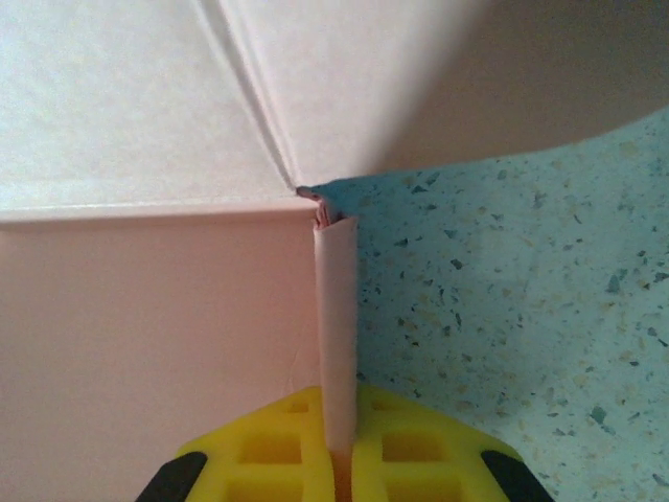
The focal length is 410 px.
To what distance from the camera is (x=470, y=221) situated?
0.314 feet

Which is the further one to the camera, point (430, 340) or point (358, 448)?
point (430, 340)

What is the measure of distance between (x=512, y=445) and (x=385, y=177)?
7.3 cm

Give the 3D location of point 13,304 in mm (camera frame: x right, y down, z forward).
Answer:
(-90, 14, 113)

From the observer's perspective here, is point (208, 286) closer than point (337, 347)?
No

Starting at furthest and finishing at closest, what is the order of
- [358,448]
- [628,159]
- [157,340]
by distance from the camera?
[157,340] > [628,159] > [358,448]

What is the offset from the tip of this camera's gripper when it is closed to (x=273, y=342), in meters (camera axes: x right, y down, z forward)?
(-0.018, -0.012, 0.013)

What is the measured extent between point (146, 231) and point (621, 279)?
115 millimetres

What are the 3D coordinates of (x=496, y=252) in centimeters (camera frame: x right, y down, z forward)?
(3.7, -0.1, 9.6)

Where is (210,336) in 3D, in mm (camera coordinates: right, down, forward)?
(-33, 21, 108)

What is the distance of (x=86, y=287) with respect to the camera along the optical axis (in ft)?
0.359

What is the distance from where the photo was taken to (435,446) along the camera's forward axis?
0.069 meters

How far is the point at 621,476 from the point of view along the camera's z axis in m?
0.097

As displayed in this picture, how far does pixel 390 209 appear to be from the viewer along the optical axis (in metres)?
0.099

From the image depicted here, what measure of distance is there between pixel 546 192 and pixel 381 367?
0.188ft

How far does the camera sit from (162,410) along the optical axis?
0.371ft

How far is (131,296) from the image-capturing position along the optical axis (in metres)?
0.109

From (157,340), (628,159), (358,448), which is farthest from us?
(157,340)

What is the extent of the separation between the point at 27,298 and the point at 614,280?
0.150 meters

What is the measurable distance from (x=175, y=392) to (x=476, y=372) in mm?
80

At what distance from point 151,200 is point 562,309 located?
0.103 metres

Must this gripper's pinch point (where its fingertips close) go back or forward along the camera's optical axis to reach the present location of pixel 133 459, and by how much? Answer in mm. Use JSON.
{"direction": "forward", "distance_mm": 24}

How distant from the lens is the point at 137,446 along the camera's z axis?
0.382 ft

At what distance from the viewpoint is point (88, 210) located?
4.17 inches

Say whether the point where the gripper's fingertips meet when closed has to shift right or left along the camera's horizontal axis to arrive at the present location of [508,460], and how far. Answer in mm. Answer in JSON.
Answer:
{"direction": "right", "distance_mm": 24}

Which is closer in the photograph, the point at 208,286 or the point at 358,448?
the point at 358,448

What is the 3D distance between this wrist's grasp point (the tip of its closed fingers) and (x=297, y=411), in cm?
1.8
